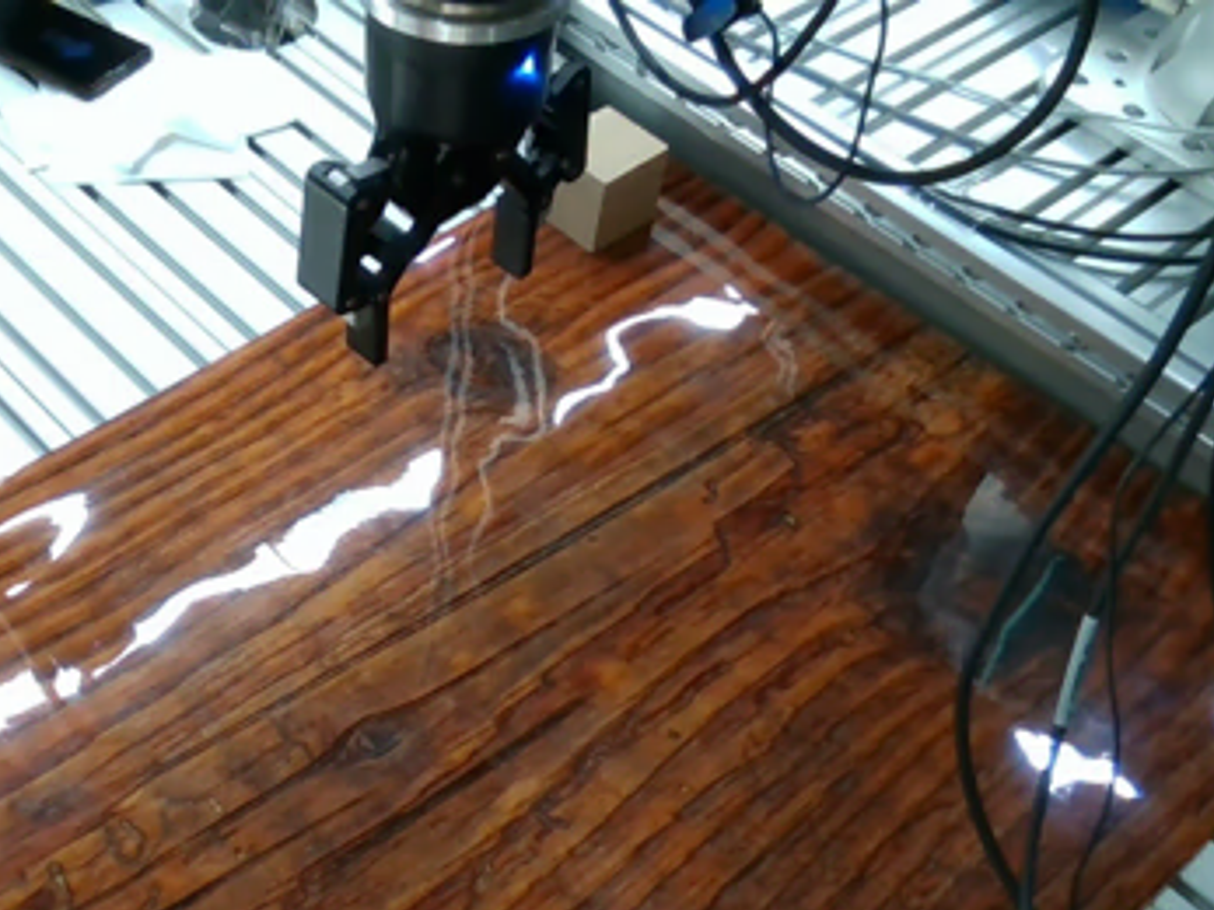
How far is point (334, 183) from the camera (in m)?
0.64
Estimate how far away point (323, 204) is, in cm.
64.8
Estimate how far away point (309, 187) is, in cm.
65.0
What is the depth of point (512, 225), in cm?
74.6
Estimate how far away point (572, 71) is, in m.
0.69
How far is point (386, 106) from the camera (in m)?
0.64
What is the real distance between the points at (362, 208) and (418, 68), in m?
0.06
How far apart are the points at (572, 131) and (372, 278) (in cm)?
11.6
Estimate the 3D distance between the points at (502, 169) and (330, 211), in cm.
8.2
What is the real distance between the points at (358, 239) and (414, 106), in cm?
5.8
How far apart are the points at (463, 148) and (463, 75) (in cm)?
5.6
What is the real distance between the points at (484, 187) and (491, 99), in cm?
7.3
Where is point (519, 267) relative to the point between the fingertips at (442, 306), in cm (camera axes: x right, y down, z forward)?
3.6, -2.0, 1.2
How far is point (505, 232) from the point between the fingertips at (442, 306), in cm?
4.6
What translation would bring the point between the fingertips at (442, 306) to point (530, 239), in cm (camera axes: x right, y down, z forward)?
4.0, -3.0, -0.4
